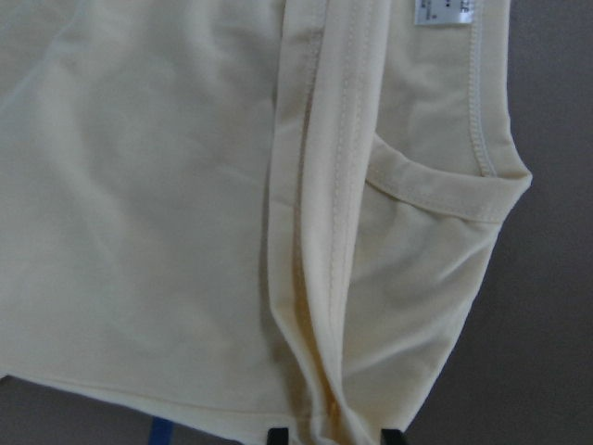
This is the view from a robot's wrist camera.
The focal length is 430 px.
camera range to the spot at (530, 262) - 18.0 cm
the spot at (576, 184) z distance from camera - 18.1 cm
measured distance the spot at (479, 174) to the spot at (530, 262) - 4.2 cm
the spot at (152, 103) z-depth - 20.1 cm
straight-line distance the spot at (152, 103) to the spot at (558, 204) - 18.6 cm
